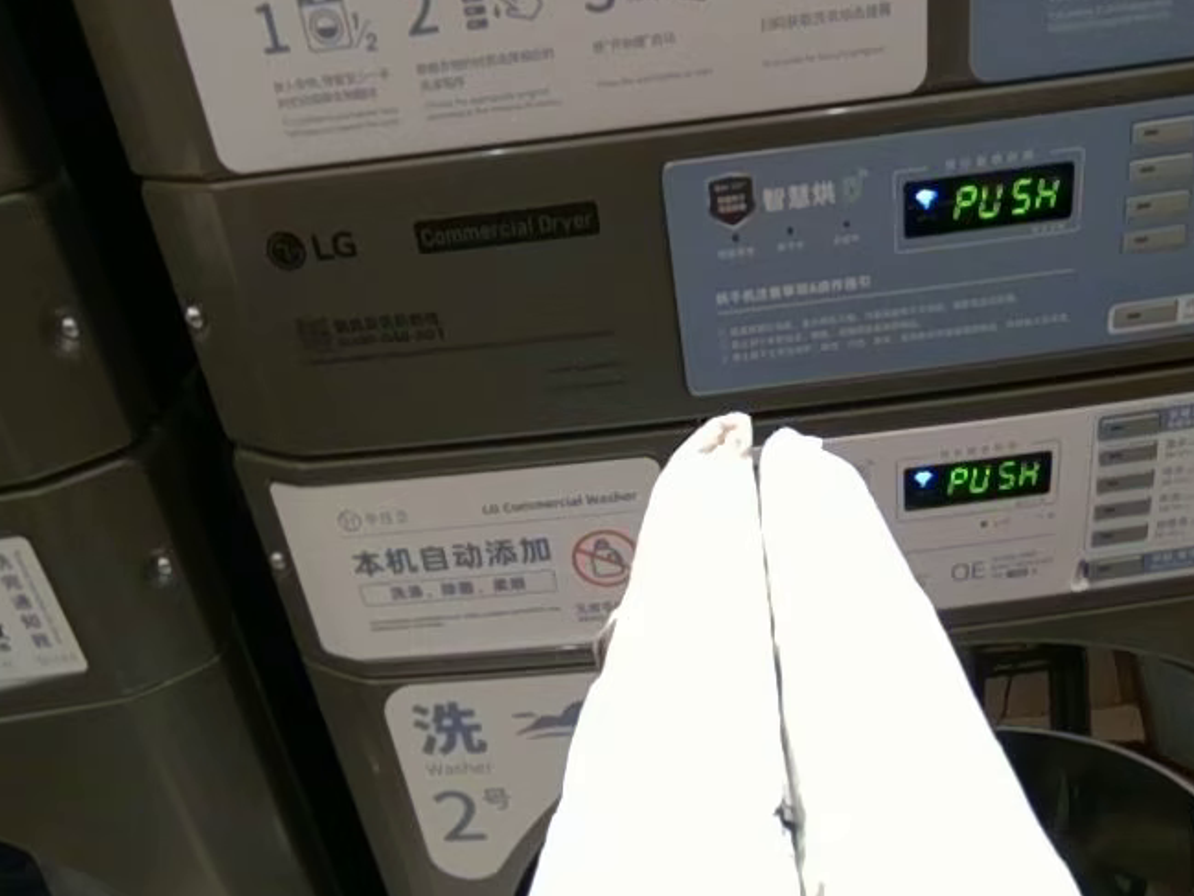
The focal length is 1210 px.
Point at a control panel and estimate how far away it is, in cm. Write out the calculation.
Position in the image: (1014, 221)
Opposite edges: (1007, 120), (1037, 355)
Size in the image = √((1037 - 1007)² + (355 - 120)²) = 237 px
Physical size ≈ 10.3 cm
Distance from the camera = focal length × physical size / size in the image = 1210 × 10.3 / 237 = 52.6 cm
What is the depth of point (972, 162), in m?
0.483
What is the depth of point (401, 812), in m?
0.685
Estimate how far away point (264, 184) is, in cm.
49.0
